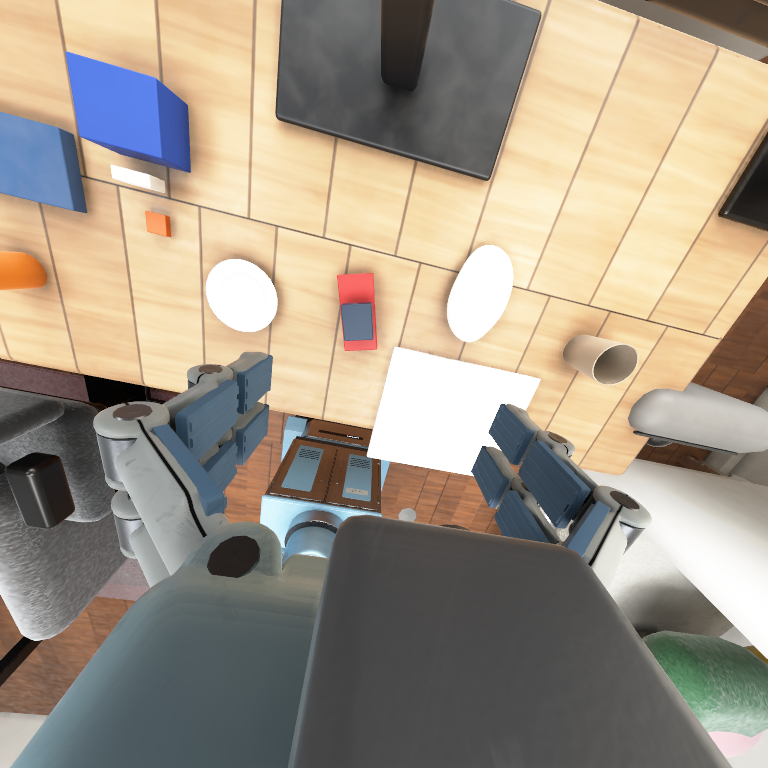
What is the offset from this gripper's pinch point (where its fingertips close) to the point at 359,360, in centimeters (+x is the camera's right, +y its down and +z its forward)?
(-4.6, -6.5, 37.5)

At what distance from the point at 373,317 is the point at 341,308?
0.197 ft

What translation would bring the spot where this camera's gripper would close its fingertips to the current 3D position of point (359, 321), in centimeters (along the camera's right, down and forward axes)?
(-3.9, -12.3, 29.8)

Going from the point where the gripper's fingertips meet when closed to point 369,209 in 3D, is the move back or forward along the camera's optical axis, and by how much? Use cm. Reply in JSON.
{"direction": "forward", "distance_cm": 27.7}

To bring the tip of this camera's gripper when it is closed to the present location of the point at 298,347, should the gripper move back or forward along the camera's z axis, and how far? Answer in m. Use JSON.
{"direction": "forward", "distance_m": 0.364}

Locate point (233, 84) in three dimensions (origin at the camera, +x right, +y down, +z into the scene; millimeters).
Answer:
(-205, -408, 367)

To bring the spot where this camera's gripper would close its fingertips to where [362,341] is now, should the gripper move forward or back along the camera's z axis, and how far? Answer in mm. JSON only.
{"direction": "forward", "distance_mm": 338}

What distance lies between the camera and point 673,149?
0.400 m

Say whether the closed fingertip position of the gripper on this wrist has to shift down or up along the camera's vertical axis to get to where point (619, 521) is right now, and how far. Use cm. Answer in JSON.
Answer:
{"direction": "down", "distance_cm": 2.3}

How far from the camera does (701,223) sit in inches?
17.23

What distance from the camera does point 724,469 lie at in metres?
1.493

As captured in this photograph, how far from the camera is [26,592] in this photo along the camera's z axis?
0.946m

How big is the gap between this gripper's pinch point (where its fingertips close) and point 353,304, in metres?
0.328

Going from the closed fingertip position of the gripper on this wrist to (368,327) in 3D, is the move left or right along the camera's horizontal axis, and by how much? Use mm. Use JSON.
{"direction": "left", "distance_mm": 25}

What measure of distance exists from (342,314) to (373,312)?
0.056 m

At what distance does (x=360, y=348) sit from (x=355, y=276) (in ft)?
0.400

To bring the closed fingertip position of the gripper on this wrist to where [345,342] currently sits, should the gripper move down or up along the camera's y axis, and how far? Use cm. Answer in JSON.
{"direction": "up", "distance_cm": 9.4}

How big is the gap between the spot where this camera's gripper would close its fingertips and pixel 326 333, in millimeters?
386

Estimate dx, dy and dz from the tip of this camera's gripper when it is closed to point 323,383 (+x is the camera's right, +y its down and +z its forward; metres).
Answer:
(-0.120, -0.020, 0.394)

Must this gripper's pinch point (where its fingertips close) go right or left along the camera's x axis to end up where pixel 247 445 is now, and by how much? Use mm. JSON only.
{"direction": "left", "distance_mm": 62}
